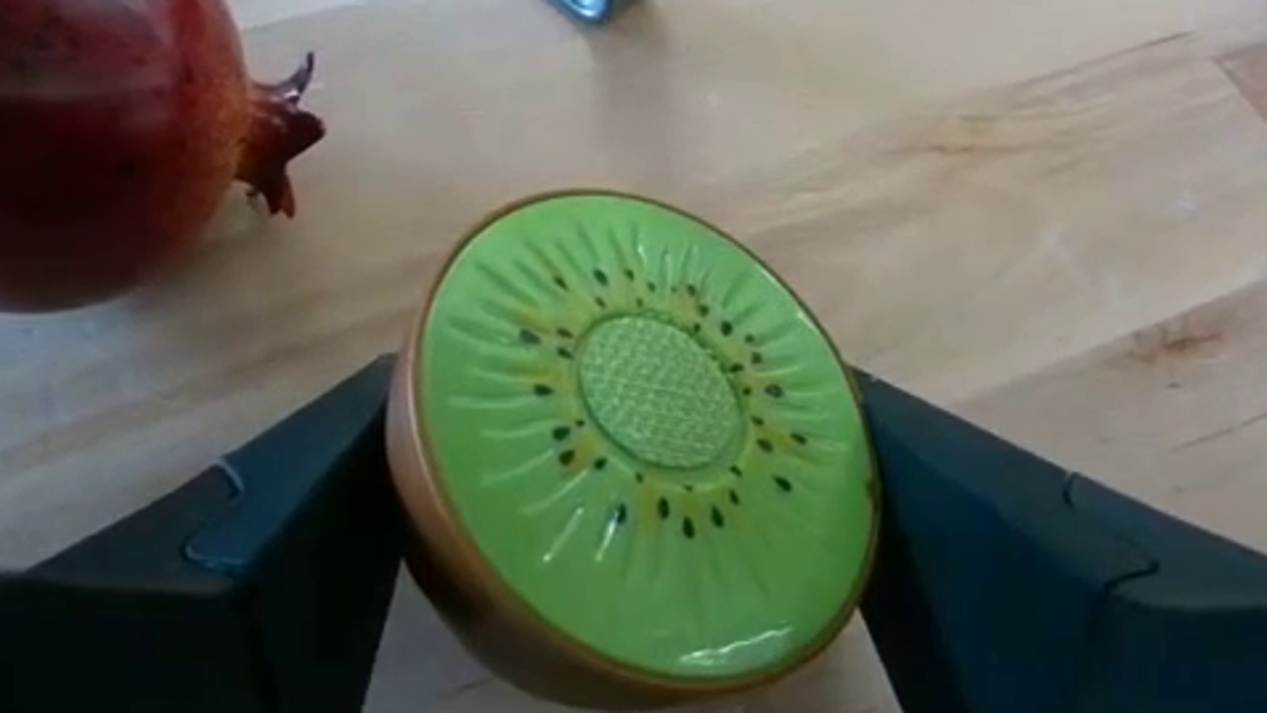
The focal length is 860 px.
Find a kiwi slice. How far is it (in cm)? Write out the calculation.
Position in the image: (637, 417)
Edge pixels: (418, 329), (871, 555)
Size in the image = sqrt((871 - 418)**2 + (555 - 329)**2) = 506 px
True size ~ 4.6 cm
Depth = focal length * true size / size in the image = 860 * 4.6 / 506 = 7.8 cm
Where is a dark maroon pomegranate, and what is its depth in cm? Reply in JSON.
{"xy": [19, 112], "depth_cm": 8.1}
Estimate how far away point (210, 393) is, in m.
0.11
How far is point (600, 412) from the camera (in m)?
0.08
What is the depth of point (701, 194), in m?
0.13
